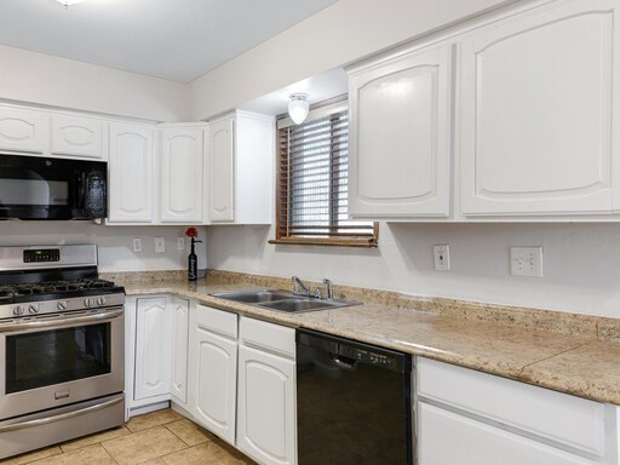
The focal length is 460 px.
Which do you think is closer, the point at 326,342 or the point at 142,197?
the point at 326,342

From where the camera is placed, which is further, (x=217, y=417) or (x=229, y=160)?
(x=229, y=160)

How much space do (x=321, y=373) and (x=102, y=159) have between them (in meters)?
2.21

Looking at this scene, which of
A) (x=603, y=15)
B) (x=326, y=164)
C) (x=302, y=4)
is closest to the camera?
(x=603, y=15)

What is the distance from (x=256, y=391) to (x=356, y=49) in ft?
5.82

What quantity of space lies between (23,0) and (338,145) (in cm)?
186

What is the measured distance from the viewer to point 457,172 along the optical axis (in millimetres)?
1858

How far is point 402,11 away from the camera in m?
2.07

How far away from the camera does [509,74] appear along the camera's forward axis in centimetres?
168

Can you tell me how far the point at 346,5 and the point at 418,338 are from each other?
166 centimetres

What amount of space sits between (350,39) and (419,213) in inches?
38.1

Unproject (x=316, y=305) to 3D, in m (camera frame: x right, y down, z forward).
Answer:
(0.04, 0.43, 2.72)

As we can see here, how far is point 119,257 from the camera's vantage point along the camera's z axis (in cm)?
351

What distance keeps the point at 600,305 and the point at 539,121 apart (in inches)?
27.7

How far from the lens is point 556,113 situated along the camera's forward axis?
1560mm

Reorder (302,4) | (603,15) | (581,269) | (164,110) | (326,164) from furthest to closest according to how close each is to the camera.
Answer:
(164,110)
(326,164)
(302,4)
(581,269)
(603,15)

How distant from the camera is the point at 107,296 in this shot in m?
2.85

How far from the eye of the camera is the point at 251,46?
9.71 ft

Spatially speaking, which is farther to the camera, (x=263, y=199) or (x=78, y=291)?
(x=263, y=199)

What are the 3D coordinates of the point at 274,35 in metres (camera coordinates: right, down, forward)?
(-0.22, -1.19, 2.79)

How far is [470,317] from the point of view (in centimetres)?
209

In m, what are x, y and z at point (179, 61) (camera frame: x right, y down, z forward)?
(-0.92, -1.21, 3.22)

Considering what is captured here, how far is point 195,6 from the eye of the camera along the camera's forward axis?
2.43 metres
